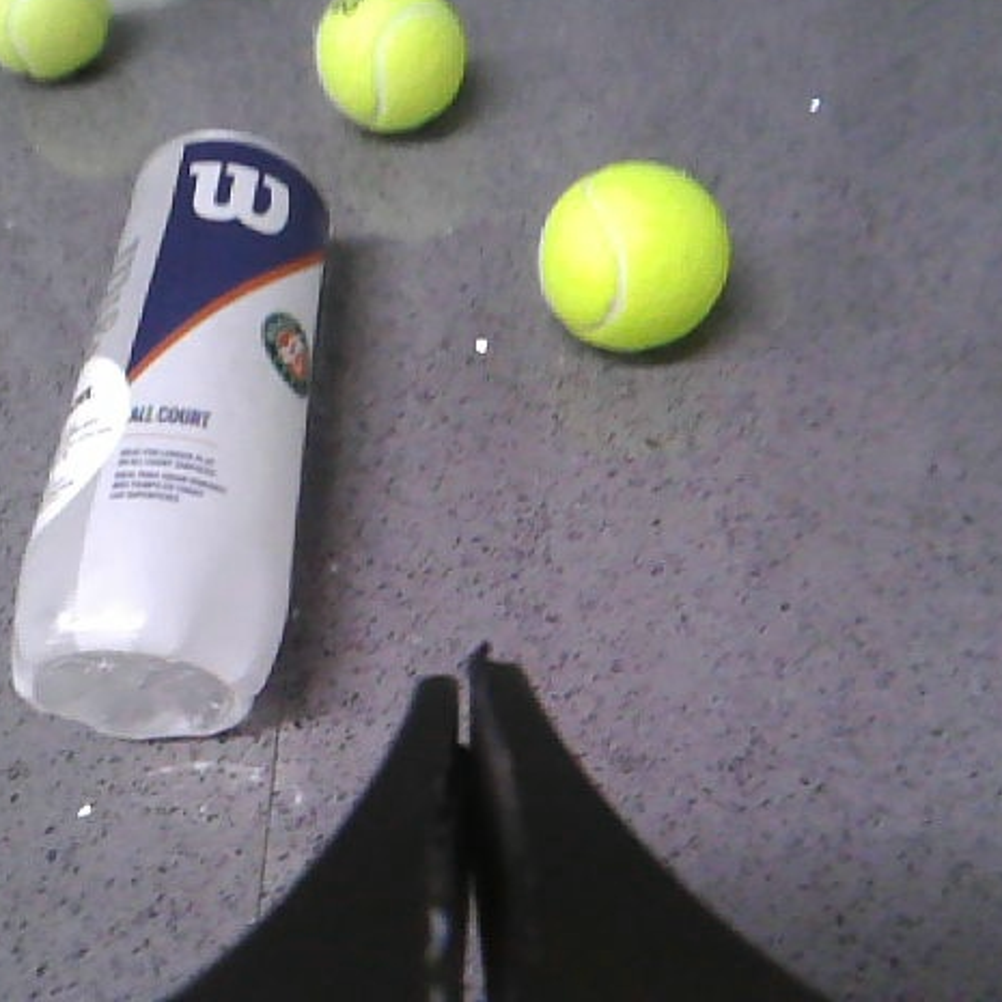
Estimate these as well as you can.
Prompt: For my lab report, what is the width of the ball located at <634, 238> (cm)?
Response: 6.4

